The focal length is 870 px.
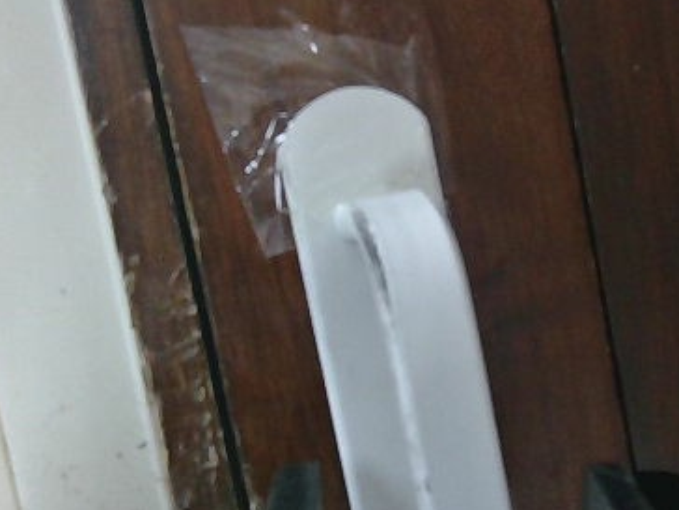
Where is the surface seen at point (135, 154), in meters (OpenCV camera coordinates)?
(-0.038, -0.019, 0.166)

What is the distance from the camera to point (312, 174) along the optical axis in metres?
0.166

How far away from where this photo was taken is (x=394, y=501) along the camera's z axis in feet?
0.538

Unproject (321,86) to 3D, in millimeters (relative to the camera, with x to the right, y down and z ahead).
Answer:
(-3, -33, 171)

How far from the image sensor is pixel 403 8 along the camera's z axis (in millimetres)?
174

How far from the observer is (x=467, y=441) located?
139 millimetres

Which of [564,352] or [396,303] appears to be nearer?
[396,303]

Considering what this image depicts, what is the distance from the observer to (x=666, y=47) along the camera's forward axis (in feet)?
0.594

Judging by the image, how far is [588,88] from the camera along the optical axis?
179 millimetres

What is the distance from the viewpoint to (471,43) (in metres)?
0.176

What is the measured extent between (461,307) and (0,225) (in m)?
0.090

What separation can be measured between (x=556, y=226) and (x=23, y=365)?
4.29 inches

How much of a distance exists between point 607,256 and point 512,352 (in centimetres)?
2.8

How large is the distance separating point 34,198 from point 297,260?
5.1cm

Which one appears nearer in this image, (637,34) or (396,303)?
(396,303)

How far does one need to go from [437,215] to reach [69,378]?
3.11 inches

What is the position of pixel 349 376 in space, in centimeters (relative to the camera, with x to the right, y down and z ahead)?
(0.2, 2.3, 16.4)

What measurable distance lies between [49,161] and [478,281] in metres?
0.087

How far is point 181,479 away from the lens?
0.167 m

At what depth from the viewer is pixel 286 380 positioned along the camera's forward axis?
0.558 feet

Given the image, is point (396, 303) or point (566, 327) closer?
point (396, 303)
